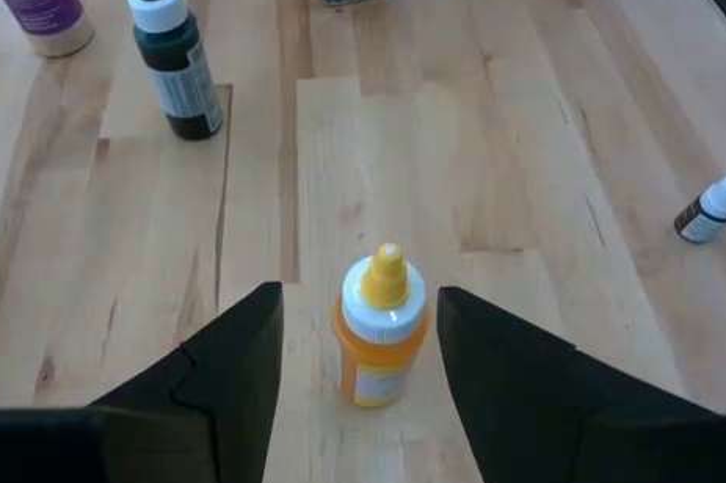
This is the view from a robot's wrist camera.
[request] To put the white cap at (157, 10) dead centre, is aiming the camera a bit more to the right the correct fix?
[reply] no
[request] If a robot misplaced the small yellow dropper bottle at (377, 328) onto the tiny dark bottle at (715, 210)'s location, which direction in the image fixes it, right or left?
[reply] left
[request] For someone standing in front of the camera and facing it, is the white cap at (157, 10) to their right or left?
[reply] right
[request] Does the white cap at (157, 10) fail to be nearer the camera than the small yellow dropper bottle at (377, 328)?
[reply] yes
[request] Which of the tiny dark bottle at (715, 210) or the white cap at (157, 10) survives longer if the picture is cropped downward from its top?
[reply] the tiny dark bottle
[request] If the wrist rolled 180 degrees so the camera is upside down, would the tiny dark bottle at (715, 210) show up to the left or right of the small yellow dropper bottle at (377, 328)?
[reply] left
